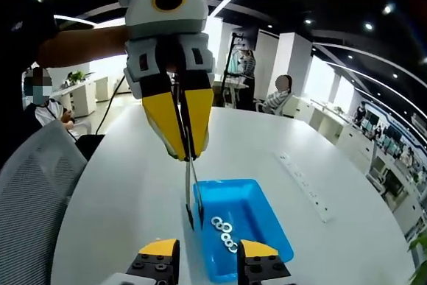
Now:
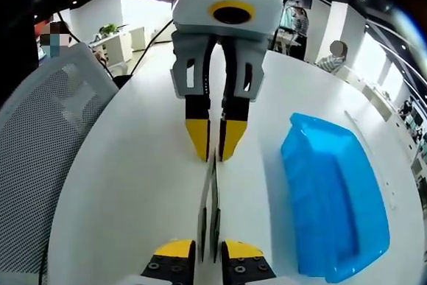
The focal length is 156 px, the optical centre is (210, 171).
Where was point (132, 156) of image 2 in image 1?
[103, 217]
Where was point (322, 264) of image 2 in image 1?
[211, 270]
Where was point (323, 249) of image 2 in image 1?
[210, 262]
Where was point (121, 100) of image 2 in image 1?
[90, 173]
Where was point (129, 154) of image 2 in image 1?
[101, 215]
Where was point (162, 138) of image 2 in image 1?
[120, 205]
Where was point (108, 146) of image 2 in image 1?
[87, 210]
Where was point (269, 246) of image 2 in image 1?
[186, 264]
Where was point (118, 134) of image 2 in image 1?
[92, 201]
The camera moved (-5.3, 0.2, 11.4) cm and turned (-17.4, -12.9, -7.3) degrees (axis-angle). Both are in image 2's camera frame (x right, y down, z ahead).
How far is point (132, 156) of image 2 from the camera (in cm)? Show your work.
Match in image 1: (103, 217)
Lens distortion: too large to triangulate
Depth ≈ 16.5 cm
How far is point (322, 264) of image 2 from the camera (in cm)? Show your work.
Match in image 1: (211, 270)
Lens distortion: too large to triangulate
Depth ≈ 7.6 cm
